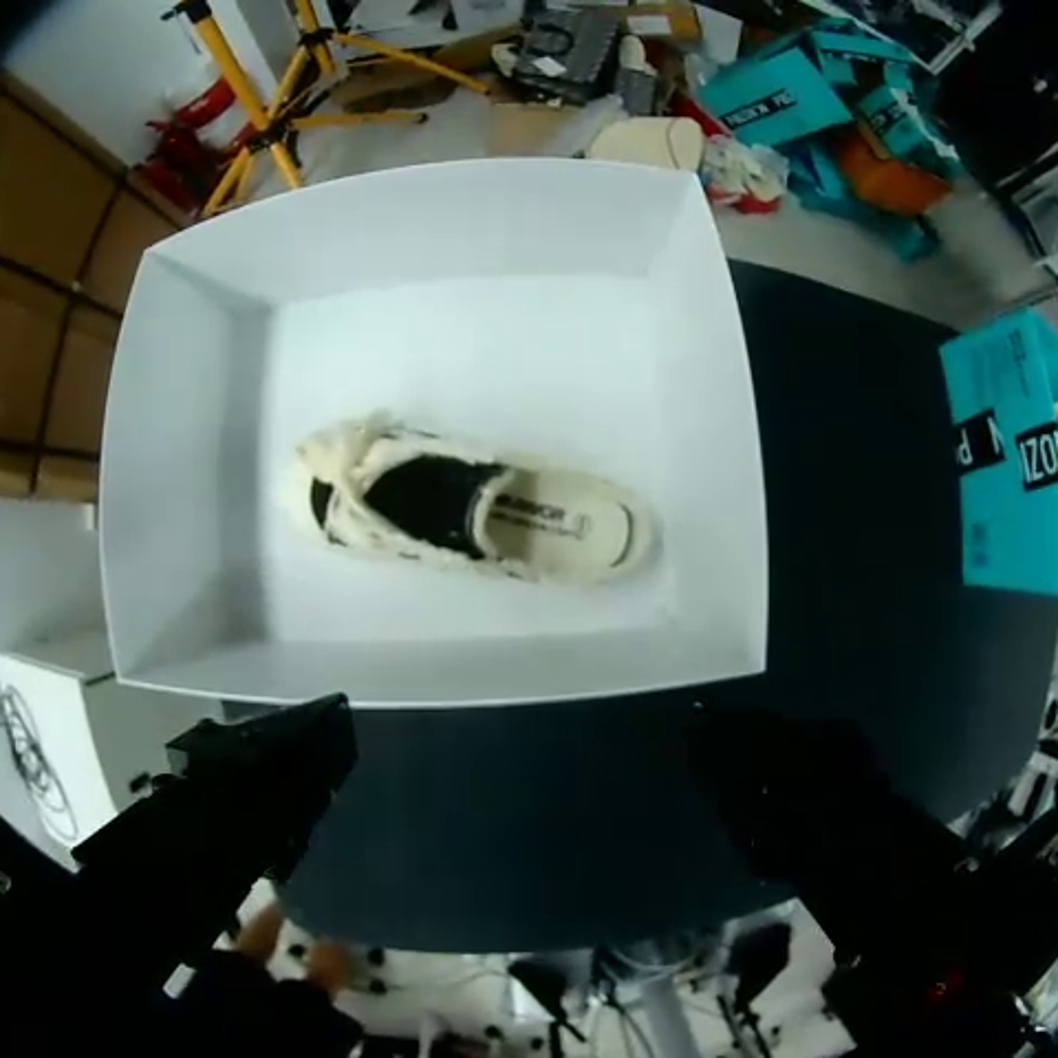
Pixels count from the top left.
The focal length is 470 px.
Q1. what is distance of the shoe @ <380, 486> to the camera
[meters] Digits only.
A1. 0.279

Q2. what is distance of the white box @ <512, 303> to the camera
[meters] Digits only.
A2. 0.340

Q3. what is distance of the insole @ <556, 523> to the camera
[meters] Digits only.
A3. 0.317

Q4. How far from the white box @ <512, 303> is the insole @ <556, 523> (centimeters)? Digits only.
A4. 18.3

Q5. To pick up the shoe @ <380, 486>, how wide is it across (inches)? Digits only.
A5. 2.7

